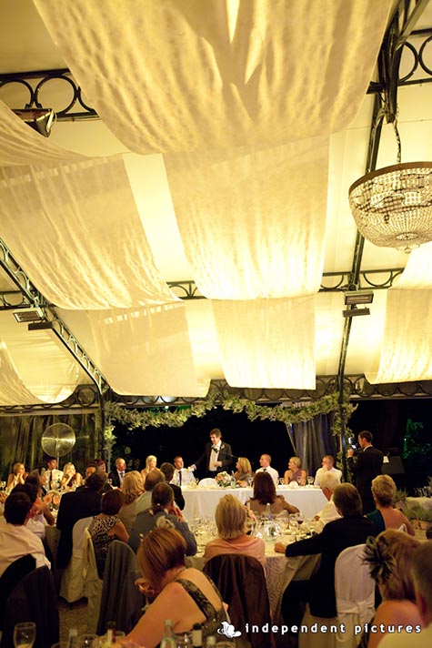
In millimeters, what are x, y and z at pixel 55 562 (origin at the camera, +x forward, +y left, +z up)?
(6020, 1691, -2522)

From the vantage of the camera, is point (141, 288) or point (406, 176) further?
point (141, 288)

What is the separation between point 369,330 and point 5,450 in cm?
875

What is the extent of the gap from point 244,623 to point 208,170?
3050 mm

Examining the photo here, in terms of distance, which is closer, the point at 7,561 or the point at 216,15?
the point at 216,15

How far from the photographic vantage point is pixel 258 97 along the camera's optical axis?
9.09ft

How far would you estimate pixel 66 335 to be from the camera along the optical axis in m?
9.73

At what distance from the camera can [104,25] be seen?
2.42 meters

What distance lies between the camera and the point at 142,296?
18.6 ft

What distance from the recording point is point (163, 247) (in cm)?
752

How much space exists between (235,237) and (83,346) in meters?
6.36

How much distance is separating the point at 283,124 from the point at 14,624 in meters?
2.81

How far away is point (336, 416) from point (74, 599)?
6.36 meters

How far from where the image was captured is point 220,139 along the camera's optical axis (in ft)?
10.2

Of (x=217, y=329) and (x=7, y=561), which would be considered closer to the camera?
(x=7, y=561)

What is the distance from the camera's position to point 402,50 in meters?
4.28

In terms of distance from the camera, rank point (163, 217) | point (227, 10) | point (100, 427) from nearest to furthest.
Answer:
point (227, 10) → point (163, 217) → point (100, 427)

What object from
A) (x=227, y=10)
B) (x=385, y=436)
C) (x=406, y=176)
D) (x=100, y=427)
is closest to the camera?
(x=227, y=10)

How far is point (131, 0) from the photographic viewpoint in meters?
2.35

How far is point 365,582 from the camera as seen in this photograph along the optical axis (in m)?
3.57

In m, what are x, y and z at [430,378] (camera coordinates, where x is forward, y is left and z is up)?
(8.02, -3.02, -0.76)

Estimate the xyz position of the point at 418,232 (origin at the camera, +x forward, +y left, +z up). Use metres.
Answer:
(3.43, -1.22, 0.55)

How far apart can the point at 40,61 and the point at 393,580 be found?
4.27 metres
